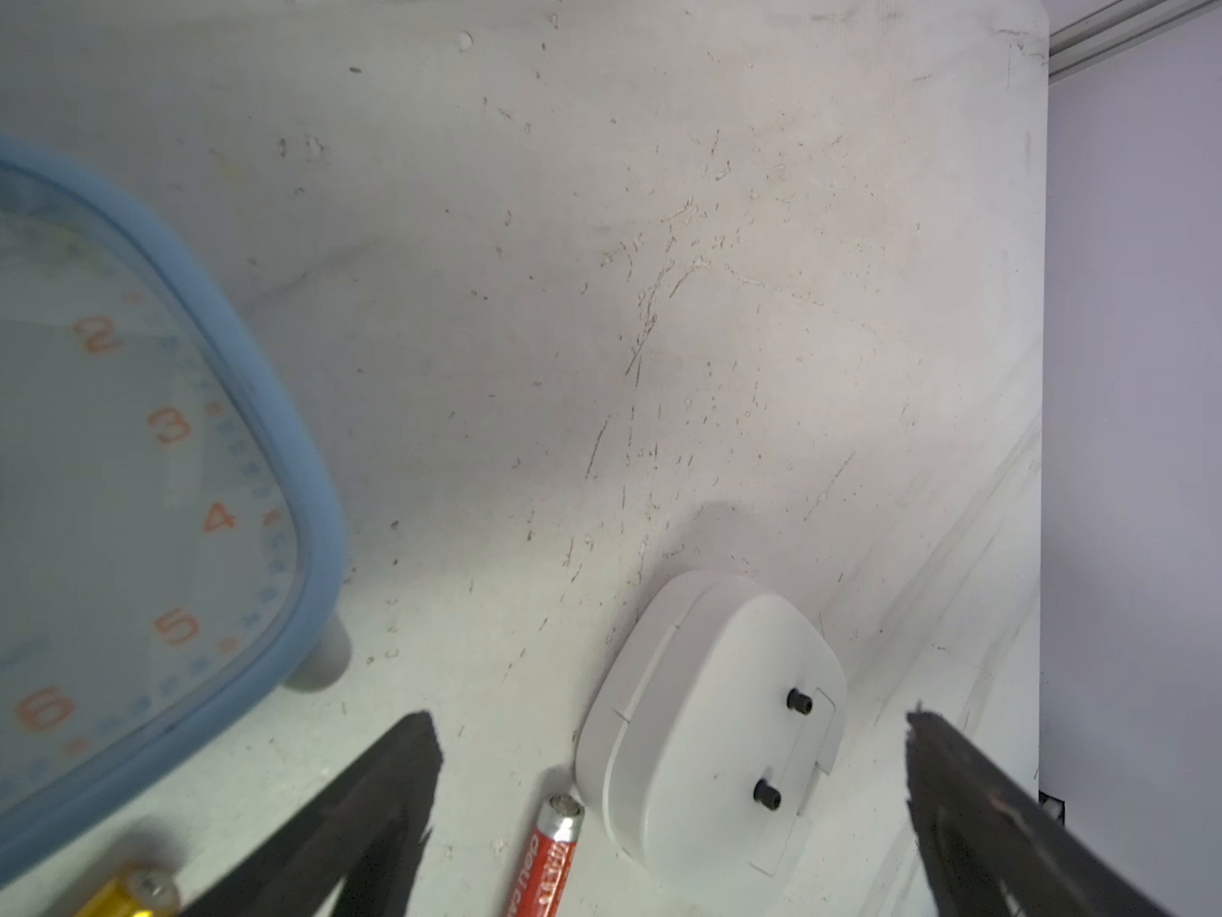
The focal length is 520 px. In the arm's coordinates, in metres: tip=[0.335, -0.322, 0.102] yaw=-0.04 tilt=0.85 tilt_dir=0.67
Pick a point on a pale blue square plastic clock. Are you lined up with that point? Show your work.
Pale blue square plastic clock: at (151, 545)
Where the gripper would land if it went straight down: (502, 640)
Gap right in the image ≈ -0.073 m
Gap up in the image ≈ 0.035 m
Image right, in the arm's axes = (cos(yaw), sin(yaw)) = (cos(-0.04), sin(-0.04)) = (0.999, -0.040)
Image up, in the arm's axes = (-sin(yaw), cos(yaw)) = (0.040, 0.999)
Move = gap right · image right + gap up · image up = -0.073 · (0.999, -0.040) + 0.035 · (0.040, 0.999) = (-0.072, 0.038) m
New position = tip + move = (0.335, -0.322) + (-0.072, 0.038) = (0.263, -0.284) m
Distance to move = √((-0.072)² + 0.038²) = 0.081 m
Lined up (within 0.02 m)? 0.081 ≥ 0.02, so no
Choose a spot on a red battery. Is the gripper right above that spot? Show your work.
Red battery: at (538, 886)
Where the gripper would land if it went straight down: (502, 640)
Gap right in the image ≈ 0.009 m
Gap up in the image ≈ -0.069 m
Image right, in the arm's axes = (cos(yaw), sin(yaw)) = (cos(-0.04), sin(-0.04)) = (0.999, -0.040)
Image up, in the arm's axes = (-sin(yaw), cos(yaw)) = (0.040, 0.999)
Move = gap right · image right + gap up · image up = 0.009 · (0.999, -0.040) + (-0.069) · (0.040, 0.999) = (0.006, -0.069) m
New position = tip + move = (0.335, -0.322) + (0.006, -0.069) = (0.341, -0.391) m
Distance to move = √(0.006² + (-0.069)²) = 0.069 m
Lined up (within 0.02 m)? 0.069 ≥ 0.02, so no
